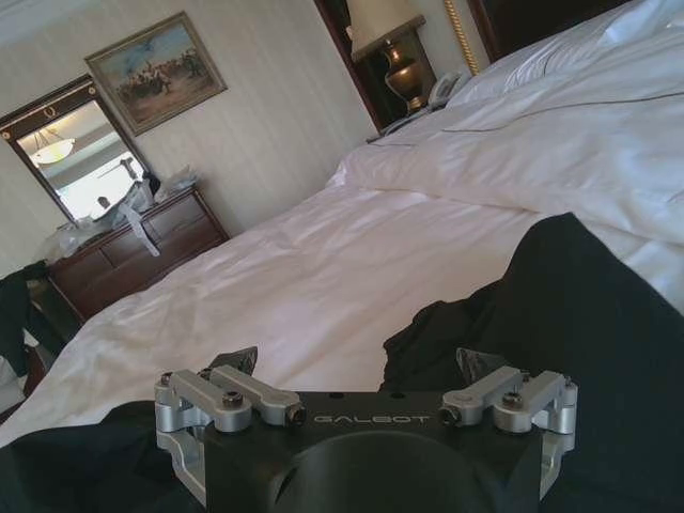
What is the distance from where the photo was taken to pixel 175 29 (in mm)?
3124

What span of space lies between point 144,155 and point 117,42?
32.22 inches

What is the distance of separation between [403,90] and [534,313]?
235.5cm

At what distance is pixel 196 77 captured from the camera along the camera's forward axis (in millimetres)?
3222

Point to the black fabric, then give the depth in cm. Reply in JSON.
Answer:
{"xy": [581, 310], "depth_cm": 23.2}

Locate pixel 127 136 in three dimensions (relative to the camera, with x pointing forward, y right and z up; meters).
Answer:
(3.142, -1.578, 0.934)

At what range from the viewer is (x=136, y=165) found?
3175 mm

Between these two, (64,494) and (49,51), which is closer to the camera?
(64,494)

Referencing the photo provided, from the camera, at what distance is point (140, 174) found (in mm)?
3193

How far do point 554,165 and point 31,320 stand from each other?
2.90 meters

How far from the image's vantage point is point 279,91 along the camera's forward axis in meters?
3.42

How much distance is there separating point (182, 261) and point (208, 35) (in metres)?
1.75

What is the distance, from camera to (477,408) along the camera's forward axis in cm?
12.5

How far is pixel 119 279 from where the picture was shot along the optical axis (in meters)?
2.89

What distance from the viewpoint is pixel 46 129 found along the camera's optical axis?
297.0cm

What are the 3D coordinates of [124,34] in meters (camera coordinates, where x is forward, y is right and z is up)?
(3.041, -1.555, 1.651)

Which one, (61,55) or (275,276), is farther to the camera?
(61,55)

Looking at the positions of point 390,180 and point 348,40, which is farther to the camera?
point 348,40
